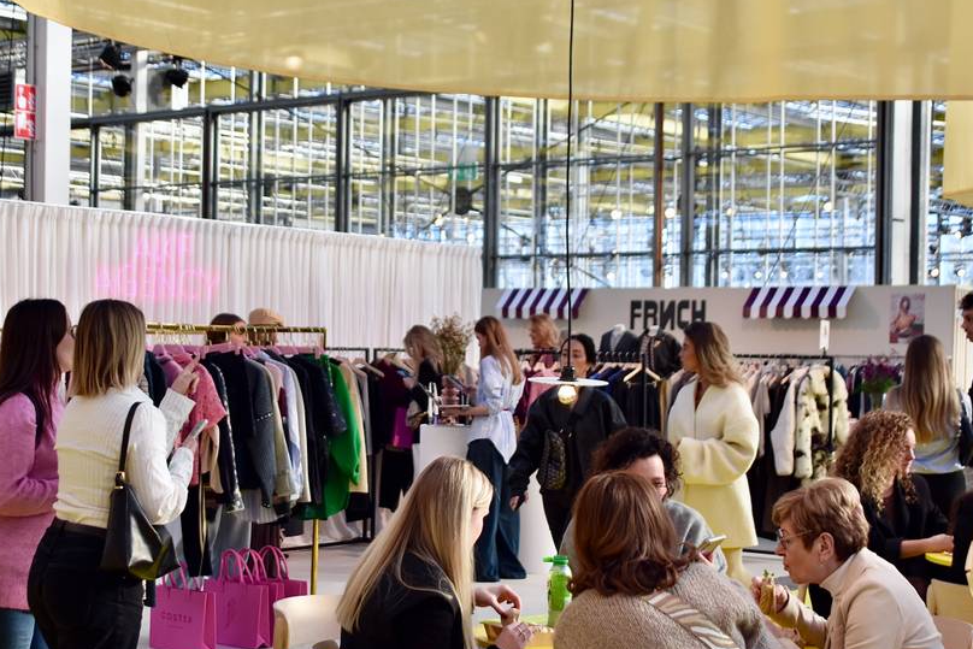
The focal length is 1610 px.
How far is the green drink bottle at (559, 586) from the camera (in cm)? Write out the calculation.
Endpoints: (556, 554), (554, 625)
Actual span ≈ 21.1 cm
Apparent span = √((556 − 554)² + (625 − 554)²) = 71 px
Depth = focal length × actual span ÷ apparent span = 1610 × 21.1 ÷ 71 = 478.5 cm
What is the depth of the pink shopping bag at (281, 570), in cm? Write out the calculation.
Endpoints: (273, 545), (292, 597)
Actual span ≈ 25.6 cm
Apparent span = √((292 − 273)² + (597 − 545)²) = 55 px
Depth = focal length × actual span ÷ apparent span = 1610 × 25.6 ÷ 55 = 749.4 cm
